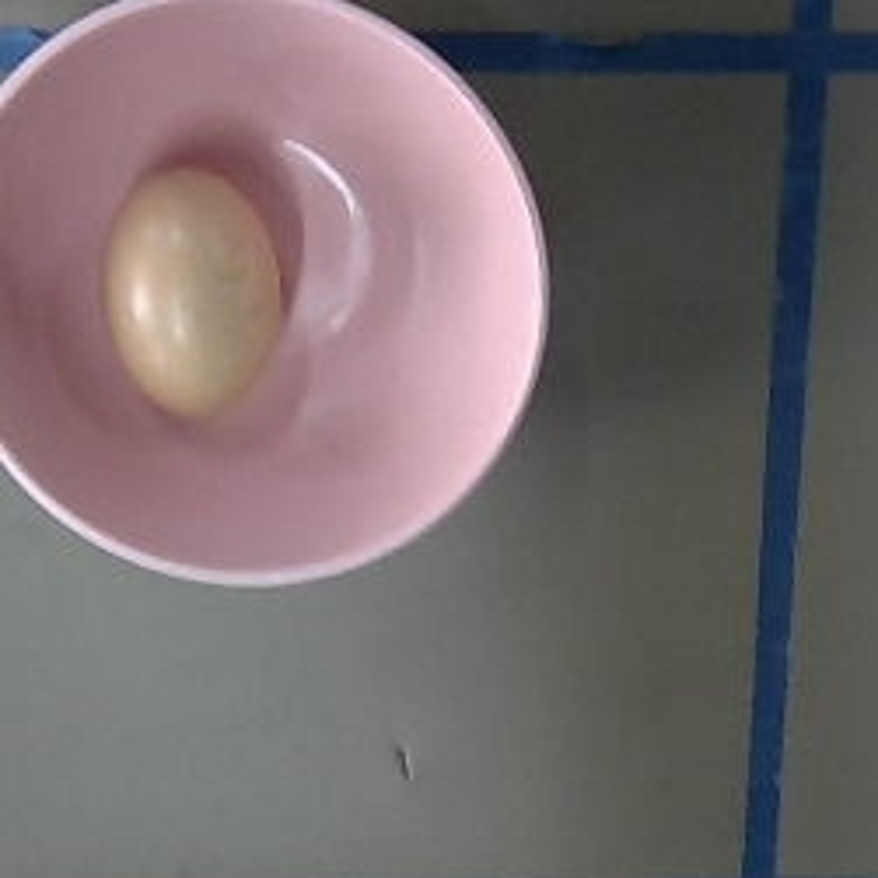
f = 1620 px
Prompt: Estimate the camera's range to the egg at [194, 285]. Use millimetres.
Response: 373 millimetres or so.

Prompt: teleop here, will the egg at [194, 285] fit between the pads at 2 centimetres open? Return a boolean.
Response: false

